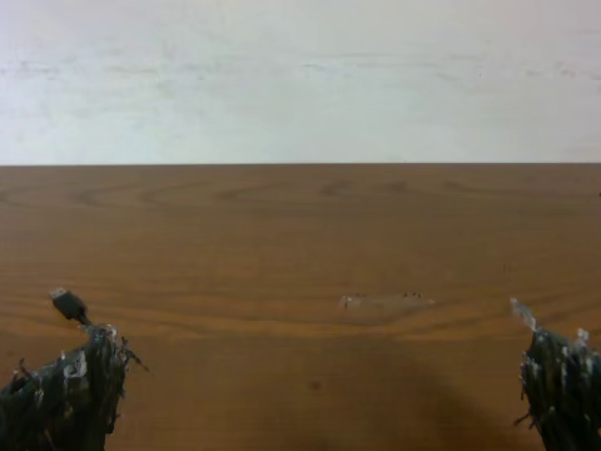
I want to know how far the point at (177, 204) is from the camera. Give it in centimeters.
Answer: 52.2 centimeters
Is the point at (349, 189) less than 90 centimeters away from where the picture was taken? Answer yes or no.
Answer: yes
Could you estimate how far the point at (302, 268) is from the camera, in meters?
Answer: 0.402 meters
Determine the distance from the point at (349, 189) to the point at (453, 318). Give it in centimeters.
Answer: 24.9 centimeters
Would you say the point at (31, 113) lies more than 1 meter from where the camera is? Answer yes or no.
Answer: no
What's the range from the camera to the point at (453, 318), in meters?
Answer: 0.338 meters
